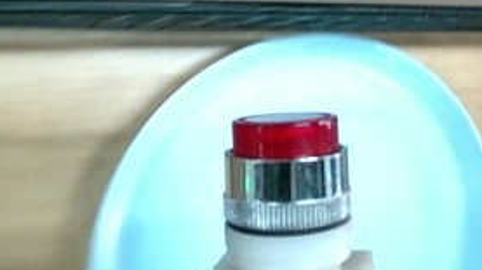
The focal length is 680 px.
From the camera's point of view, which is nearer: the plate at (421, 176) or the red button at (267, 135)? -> red button
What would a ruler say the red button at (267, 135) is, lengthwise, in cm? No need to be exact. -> 2
